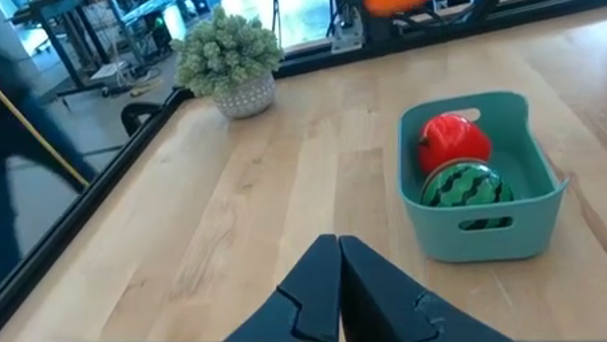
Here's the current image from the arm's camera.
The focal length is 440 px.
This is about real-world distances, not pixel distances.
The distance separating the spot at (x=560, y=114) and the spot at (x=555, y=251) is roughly 19.2 cm.
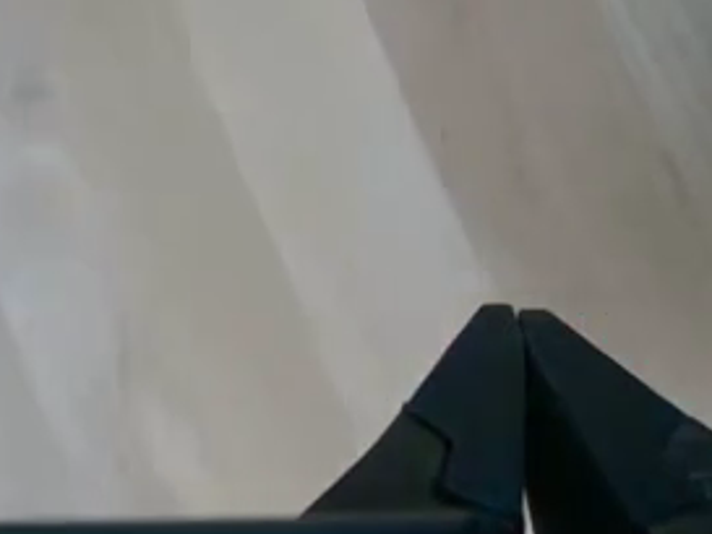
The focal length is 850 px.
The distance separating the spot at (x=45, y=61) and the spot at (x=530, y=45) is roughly 13.1 cm.
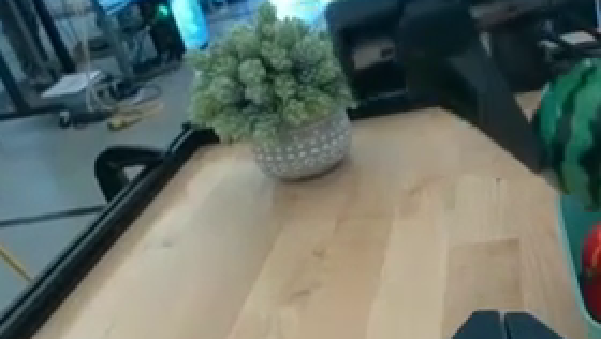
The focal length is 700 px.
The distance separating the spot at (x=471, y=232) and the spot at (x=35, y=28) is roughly 428.0 cm.
